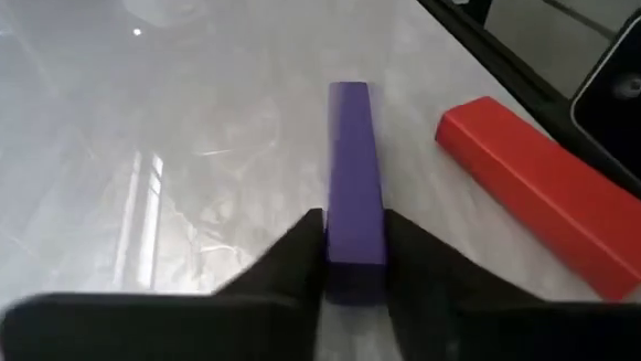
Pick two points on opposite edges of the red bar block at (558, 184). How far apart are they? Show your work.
Actual span ~ 2.8 cm
Edge pixels: (524, 225), (581, 159)
Apparent span = sqrt((581 - 524)**2 + (225 - 159)**2) = 87 px
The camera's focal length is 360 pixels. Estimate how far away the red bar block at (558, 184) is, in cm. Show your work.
Distance = focal length * actual span / apparent span = 360 * 2.8 / 87 = 11.6 cm
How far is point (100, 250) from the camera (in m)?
0.12
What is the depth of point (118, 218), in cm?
12.9
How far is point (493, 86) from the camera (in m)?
0.17
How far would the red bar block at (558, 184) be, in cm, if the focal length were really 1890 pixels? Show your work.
Distance = focal length * actual span / apparent span = 1890 * 2.8 / 87 = 60.8 cm
